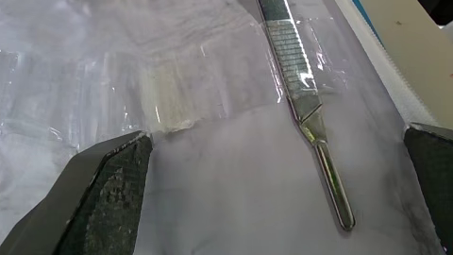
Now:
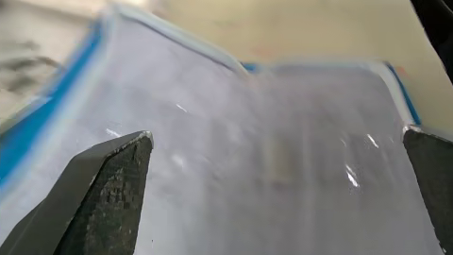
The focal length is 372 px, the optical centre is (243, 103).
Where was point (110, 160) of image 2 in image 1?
on the gripper
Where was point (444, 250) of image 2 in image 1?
on the gripper
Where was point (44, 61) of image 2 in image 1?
out of view
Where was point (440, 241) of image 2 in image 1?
on the gripper
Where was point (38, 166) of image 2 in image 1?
out of view
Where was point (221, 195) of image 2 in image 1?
hidden
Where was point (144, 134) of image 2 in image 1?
on the gripper
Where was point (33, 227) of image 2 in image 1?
on the gripper
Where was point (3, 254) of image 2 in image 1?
on the gripper
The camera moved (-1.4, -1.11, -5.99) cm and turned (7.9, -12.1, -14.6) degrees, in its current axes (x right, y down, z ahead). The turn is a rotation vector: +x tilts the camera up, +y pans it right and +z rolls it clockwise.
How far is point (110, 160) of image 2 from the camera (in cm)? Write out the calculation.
In image 1: it moves with the camera, so can't triangulate
Depth by eye ≈ 7.4 cm
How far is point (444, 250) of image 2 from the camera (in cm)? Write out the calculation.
In image 1: it moves with the camera, so can't triangulate
Depth by eye ≈ 8.0 cm
